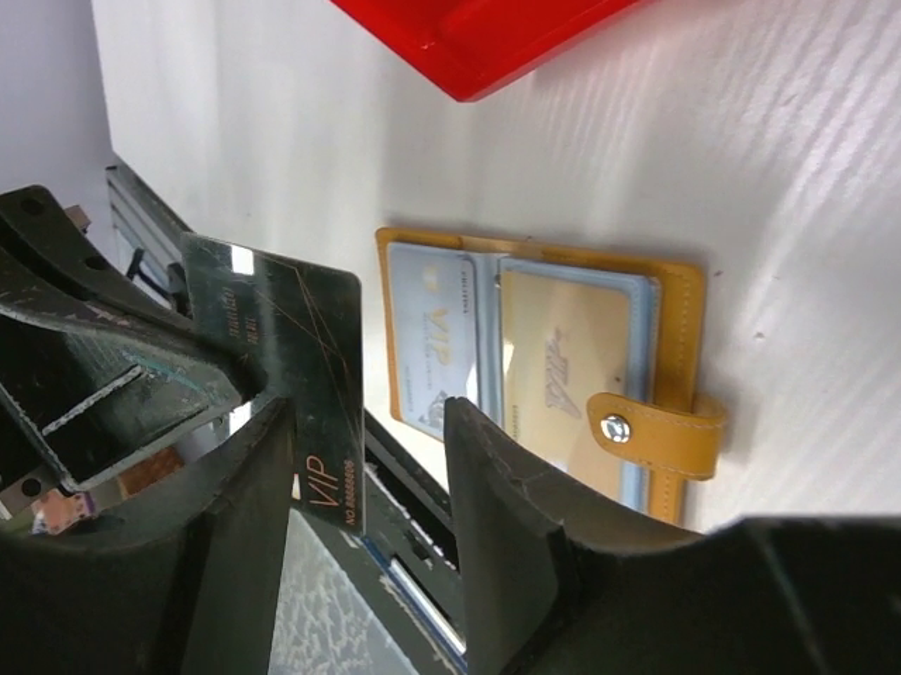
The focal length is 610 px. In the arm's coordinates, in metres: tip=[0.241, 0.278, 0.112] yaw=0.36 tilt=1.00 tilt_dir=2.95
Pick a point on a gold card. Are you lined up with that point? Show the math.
Gold card: pixel (565, 317)
Going straight down, the gripper lands at: (599, 319)
Offset right in the picture ~ -0.014 m
Offset up in the picture ~ -0.003 m
Picture right, in the arm's axes = (cos(yaw), sin(yaw)) = (cos(0.36), sin(0.36)) = (0.936, 0.352)
Picture up, in the arm's axes = (-sin(yaw), cos(yaw)) = (-0.352, 0.936)
Move = offset right * picture right + offset up * picture up = -0.014 * (0.936, 0.352) + (-0.003) * (-0.352, 0.936) = (-0.012, -0.008) m
Goal = tip + move = (0.241, 0.278) + (-0.012, -0.008) = (0.229, 0.270) m
Distance to move = sqrt((-0.012)**2 + (-0.008)**2) = 0.014 m
Lined up (within 0.02 m)? 0.014 < 0.02, so yes
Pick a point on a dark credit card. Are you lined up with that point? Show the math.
Dark credit card: pixel (275, 305)
Going straight down, the gripper lands at: (599, 319)
Offset right in the picture ~ -0.027 m
Offset up in the picture ~ 0.021 m
Picture right, in the arm's axes = (cos(yaw), sin(yaw)) = (cos(0.36), sin(0.36)) = (0.936, 0.352)
Picture up, in the arm's axes = (-sin(yaw), cos(yaw)) = (-0.352, 0.936)
Move = offset right * picture right + offset up * picture up = -0.027 * (0.936, 0.352) + 0.021 * (-0.352, 0.936) = (-0.033, 0.010) m
Goal = tip + move = (0.241, 0.278) + (-0.033, 0.010) = (0.208, 0.288) m
Distance to move = sqrt((-0.033)**2 + 0.010**2) = 0.034 m
Lined up (within 0.02 m)? 0.034 >= 0.02, so no
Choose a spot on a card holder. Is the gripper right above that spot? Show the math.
Card holder: pixel (652, 422)
Going straight down, the gripper lands at: (599, 319)
Offset right in the picture ~ 0.030 m
Offset up in the picture ~ -0.021 m
Picture right, in the arm's axes = (cos(yaw), sin(yaw)) = (cos(0.36), sin(0.36)) = (0.936, 0.352)
Picture up, in the arm's axes = (-sin(yaw), cos(yaw)) = (-0.352, 0.936)
Move = offset right * picture right + offset up * picture up = 0.030 * (0.936, 0.352) + (-0.021) * (-0.352, 0.936) = (0.035, -0.009) m
Goal = tip + move = (0.241, 0.278) + (0.035, -0.009) = (0.276, 0.269) m
Distance to move = sqrt(0.035**2 + (-0.009)**2) = 0.036 m
Lined up (within 0.02 m)? 0.036 >= 0.02, so no
